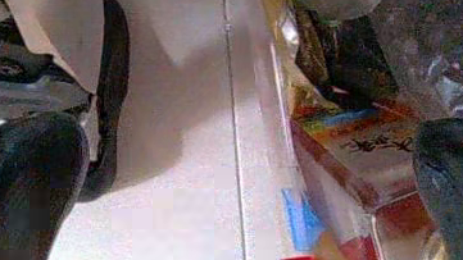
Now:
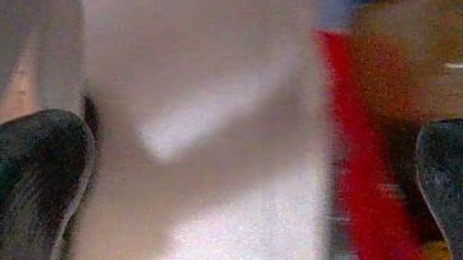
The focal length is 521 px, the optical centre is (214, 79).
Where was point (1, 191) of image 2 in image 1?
on the gripper
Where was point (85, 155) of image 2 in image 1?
on the gripper
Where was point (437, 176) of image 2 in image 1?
on the gripper
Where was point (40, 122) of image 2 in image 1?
on the gripper
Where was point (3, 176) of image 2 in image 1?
on the gripper
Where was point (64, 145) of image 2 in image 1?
on the gripper
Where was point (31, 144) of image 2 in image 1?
on the gripper
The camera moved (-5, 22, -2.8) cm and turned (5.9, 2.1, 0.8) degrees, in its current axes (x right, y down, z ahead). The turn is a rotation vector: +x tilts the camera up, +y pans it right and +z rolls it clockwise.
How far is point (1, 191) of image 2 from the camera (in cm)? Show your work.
Match in image 1: it moves with the camera, so can't triangulate
Estimated depth ≈ 6.8 cm
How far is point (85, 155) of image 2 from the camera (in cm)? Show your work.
Match in image 1: it moves with the camera, so can't triangulate
Estimated depth ≈ 10.6 cm
